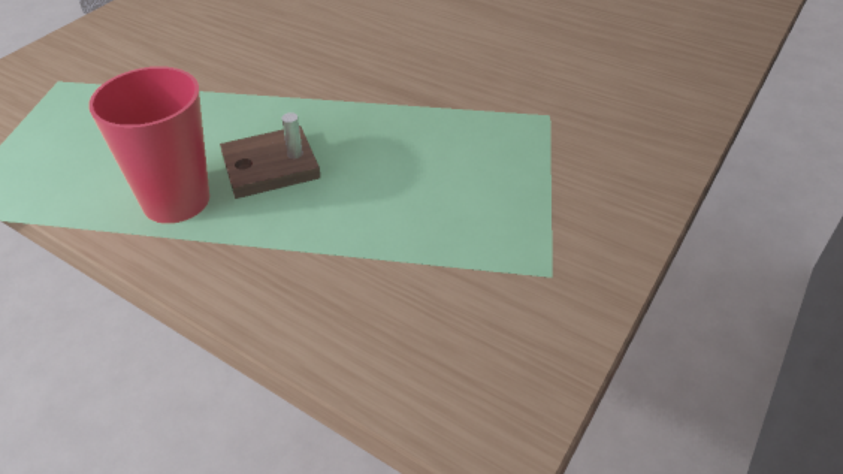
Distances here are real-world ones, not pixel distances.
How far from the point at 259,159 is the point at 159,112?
94 millimetres
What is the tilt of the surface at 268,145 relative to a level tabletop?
0°
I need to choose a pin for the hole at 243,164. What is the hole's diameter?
16 millimetres
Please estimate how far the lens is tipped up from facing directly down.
45°
